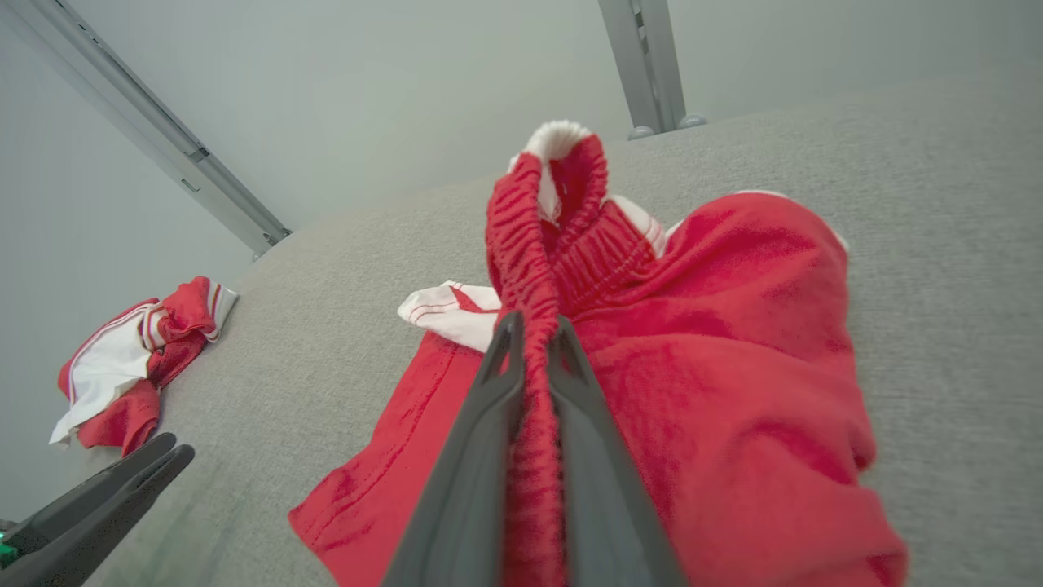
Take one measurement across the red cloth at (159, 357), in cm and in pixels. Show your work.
Real size ≈ 17.0 cm
Edge pixels: (103, 445), (209, 281)
Size in the image = √((209 − 103)² + (445 − 281)²) = 195 px
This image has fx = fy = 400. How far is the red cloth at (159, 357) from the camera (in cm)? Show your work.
Distance from the camera = focal length × real size / size in the image = 400 × 17.0 / 195 = 34.9 cm
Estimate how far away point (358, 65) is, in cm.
65.2
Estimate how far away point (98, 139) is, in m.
0.76
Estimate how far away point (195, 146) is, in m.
0.94
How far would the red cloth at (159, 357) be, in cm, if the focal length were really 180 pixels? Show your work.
Distance from the camera = focal length × real size / size in the image = 180 × 17.0 / 195 = 15.7 cm
